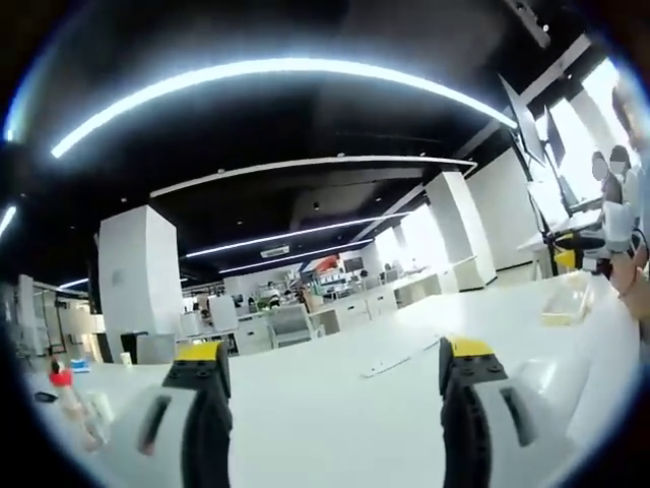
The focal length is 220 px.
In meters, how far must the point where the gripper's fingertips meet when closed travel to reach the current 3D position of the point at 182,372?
0.087

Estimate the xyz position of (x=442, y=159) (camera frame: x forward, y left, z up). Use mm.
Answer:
(3918, -2386, 1788)

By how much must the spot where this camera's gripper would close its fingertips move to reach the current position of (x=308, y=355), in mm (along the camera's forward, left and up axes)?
(594, 81, -365)

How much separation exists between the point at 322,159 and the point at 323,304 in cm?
210.8

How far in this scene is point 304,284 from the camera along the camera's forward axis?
18.054 feet

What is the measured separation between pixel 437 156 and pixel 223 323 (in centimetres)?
495.8

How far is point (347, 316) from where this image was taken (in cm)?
249.6

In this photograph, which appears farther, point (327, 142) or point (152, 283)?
point (327, 142)

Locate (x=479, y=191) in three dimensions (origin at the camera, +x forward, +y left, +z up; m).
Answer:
(4.443, -3.820, 1.309)

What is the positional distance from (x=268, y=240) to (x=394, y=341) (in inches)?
189.77

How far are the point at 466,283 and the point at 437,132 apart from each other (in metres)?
3.228

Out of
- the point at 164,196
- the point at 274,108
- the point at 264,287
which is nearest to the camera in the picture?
the point at 274,108

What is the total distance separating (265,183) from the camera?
3293 mm

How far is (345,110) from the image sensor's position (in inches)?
96.44

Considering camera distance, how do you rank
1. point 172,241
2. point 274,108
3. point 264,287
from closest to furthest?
point 274,108, point 172,241, point 264,287

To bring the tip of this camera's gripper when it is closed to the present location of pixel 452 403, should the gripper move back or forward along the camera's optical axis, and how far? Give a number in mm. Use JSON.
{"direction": "back", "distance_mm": 71}

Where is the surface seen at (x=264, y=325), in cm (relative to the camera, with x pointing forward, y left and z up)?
(223.0, 74.8, -93.7)

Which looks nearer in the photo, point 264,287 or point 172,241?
point 172,241

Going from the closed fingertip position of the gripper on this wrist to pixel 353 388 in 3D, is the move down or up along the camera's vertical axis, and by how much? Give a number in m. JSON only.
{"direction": "down", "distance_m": 0.260}

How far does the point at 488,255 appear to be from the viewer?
400.6cm

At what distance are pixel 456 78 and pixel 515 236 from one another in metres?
3.713

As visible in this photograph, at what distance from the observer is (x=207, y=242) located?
14.260ft

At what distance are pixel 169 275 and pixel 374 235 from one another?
514.2cm

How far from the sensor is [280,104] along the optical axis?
207.0 cm

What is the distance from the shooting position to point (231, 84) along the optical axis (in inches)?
61.72

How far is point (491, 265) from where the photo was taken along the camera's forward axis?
3.944 metres

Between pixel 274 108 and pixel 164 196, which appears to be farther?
pixel 164 196
